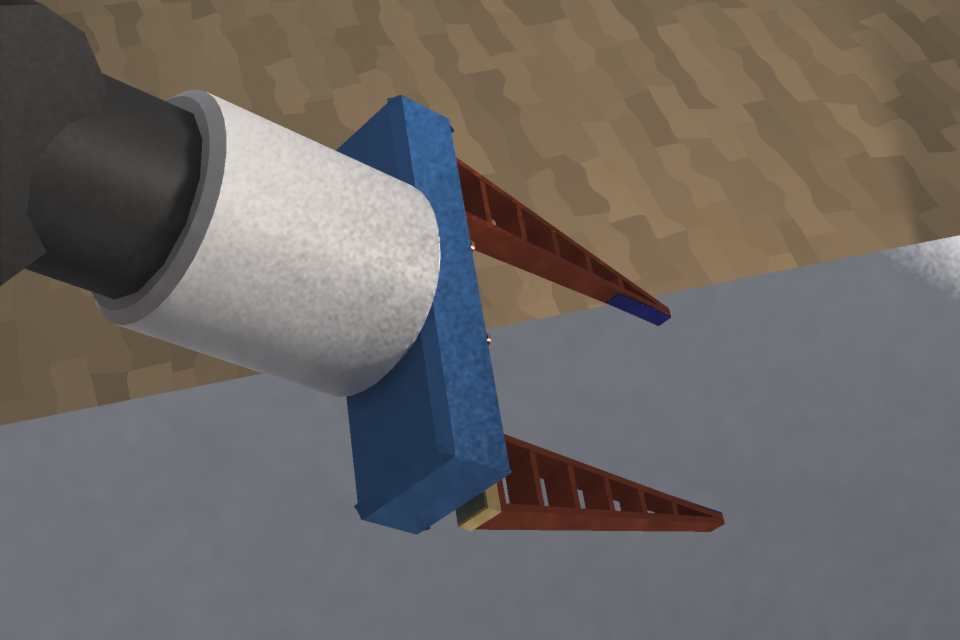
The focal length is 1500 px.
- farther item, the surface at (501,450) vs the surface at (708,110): The surface at (708,110)
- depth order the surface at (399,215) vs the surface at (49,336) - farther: The surface at (49,336)
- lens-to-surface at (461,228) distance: 446 millimetres
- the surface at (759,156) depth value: 2506 millimetres
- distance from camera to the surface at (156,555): 810 millimetres
